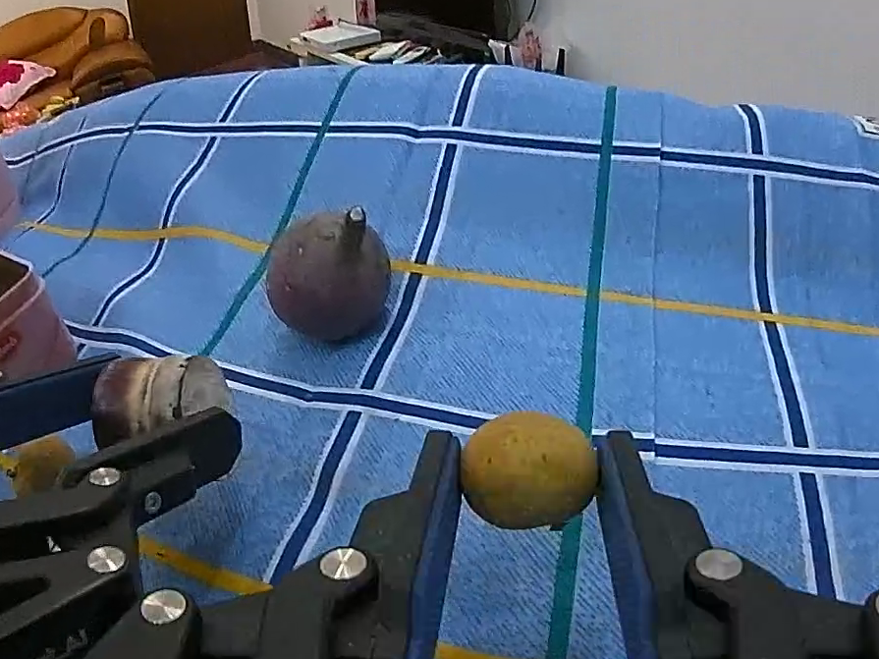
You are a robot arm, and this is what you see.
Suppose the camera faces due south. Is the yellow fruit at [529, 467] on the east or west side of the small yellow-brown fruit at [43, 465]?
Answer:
west
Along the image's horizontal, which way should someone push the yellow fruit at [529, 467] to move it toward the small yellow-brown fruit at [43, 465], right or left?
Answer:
left
